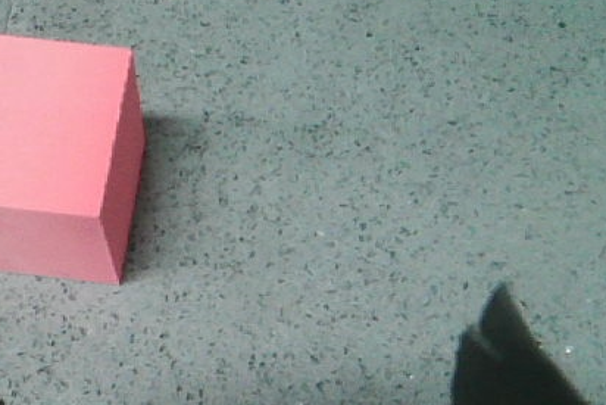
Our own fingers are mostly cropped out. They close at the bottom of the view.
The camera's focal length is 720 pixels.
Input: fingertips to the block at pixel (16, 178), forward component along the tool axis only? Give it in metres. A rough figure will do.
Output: 0.10
